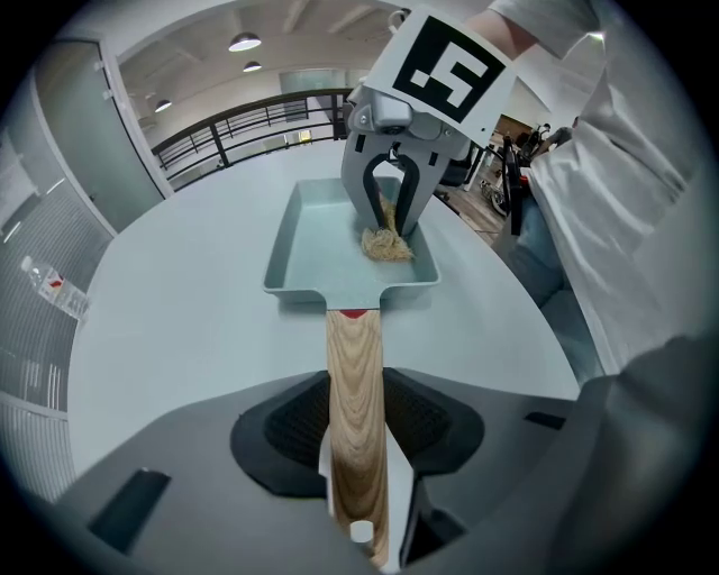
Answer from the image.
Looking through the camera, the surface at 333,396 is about 9.3 cm away.
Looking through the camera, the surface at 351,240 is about 21.2 cm away.
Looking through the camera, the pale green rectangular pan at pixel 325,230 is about 22.1 cm away.
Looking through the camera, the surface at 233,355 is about 13.5 cm away.
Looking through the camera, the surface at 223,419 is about 10.5 cm away.
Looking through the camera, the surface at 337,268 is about 18.7 cm away.
